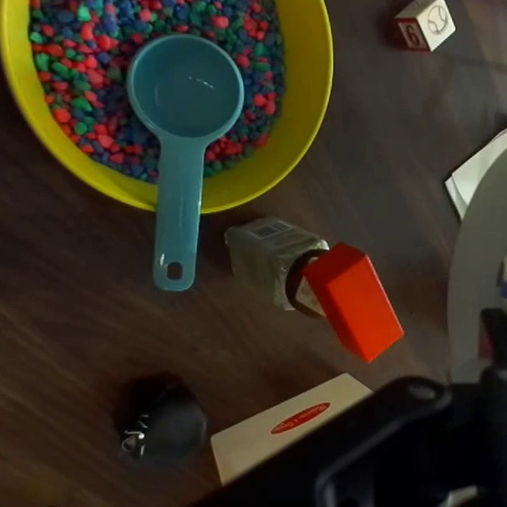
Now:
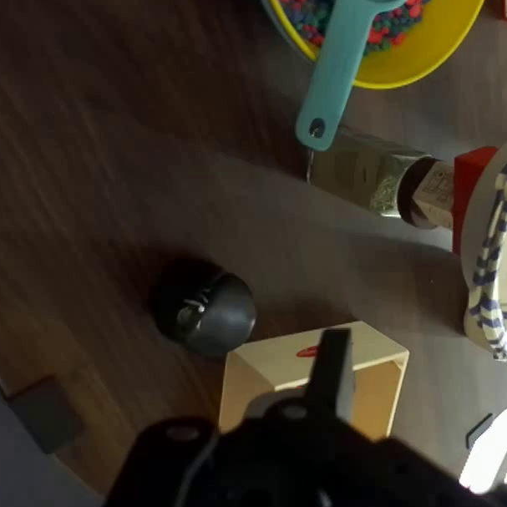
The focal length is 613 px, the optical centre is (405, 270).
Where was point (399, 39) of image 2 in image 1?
[262, 140]
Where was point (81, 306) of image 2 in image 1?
[54, 446]
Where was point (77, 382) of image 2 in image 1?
[75, 504]
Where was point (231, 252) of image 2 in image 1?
[182, 360]
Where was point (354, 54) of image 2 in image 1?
[192, 193]
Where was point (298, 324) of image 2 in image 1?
[275, 395]
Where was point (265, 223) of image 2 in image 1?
[207, 325]
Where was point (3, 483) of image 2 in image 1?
out of view
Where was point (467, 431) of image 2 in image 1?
out of view
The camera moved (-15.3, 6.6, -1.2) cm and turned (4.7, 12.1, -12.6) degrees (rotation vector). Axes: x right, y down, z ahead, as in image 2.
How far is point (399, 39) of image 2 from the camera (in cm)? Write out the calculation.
Same point in image 1: (262, 140)
Lens distortion: small
Corrected for the turn = (262, 140) rotated by (-4.7, -12.1, 12.6) degrees = (150, 140)
Disparity in x = 150 - 399 = -249 px
Pixels from centre = 150 - 405 = -255 px
Depth = (focal length × move right - pixels from centre × move ahead) / disparity = (613 × (-15.3) - (-255) × (-1.2)) / (-249) = (-9378.9 - 306) / (-249) = -9684.9 / (-249) = 38.9 cm
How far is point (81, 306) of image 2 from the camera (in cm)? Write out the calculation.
Same point in image 1: (54, 446)
Lens distortion: small
Corrected for the turn = (54, 446) rotated by (-4.7, -12.1, 12.6) degrees = (-202, 424)
Disparity in x = -202 - 81 = -283 px
Pixels from centre = -202 - 405 = -607 px
Depth = (focal length × move right - pixels from centre × move ahead) / disparity = (613 × (-15.3) - (-607) × (-1.2)) / (-283) = (-9378.9 - 728.4) / (-283) = -10107.3 / (-283) = 35.7 cm
